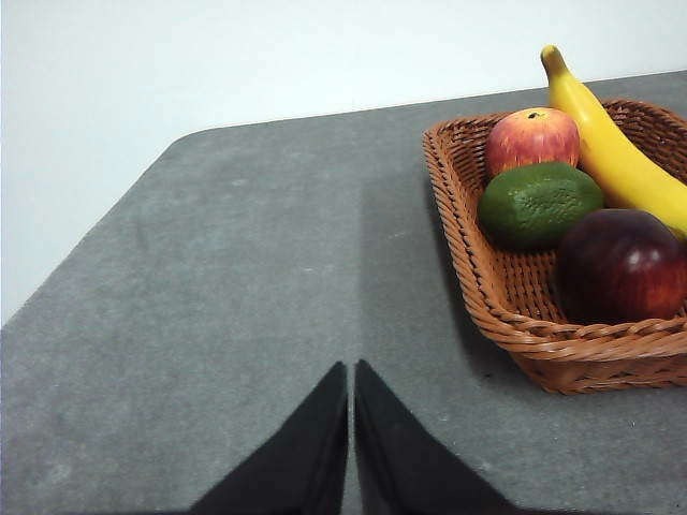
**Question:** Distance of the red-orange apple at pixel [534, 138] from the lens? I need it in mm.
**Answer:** 353 millimeters

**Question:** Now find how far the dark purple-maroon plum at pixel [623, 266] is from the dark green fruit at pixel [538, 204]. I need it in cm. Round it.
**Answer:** 8 centimeters

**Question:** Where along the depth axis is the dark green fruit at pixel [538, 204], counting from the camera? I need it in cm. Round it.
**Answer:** 31 centimeters

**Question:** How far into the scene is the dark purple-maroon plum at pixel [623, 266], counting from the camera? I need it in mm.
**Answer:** 236 millimeters

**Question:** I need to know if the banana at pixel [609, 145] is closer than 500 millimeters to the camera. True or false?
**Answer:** true

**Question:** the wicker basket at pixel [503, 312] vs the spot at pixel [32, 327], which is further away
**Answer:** the spot at pixel [32, 327]

